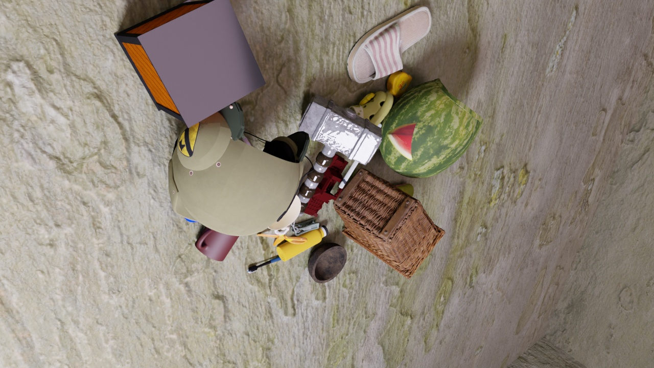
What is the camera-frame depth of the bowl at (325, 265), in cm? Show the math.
Edges: (326, 242), (326, 282)
True size across the view ≈ 11.0 cm
Size in the image = 282 − 242 = 40 px
Focal length ≈ 470 px
Distance from the camera = focal length × true size / size in the image = 470 × 11.0 / 40 = 129.2 cm
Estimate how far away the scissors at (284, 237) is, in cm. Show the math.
Edges: (256, 234), (306, 240)
True size across the view ≈ 12.2 cm
Size in the image = √((306 − 256)² + (240 − 234)²) = 50 px
Distance from the camera = focal length × true size / size in the image = 470 × 12.2 / 50 = 114.7 cm
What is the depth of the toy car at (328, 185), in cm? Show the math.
Edges: (344, 159), (313, 216)
True size across the view ≈ 16.2 cm
Size in the image = √((344 − 313)² + (216 − 159)²) = 65 px
Distance from the camera = focal length × true size / size in the image = 470 × 16.2 / 65 = 117.1 cm
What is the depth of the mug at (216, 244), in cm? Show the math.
Edges: (197, 236), (231, 248)
True size across the view ≈ 7.8 cm
Size in the image = √((231 − 197)² + (248 − 236)²) = 36 px
Distance from the camera = focal length × true size / size in the image = 470 × 7.8 / 36 = 101.8 cm
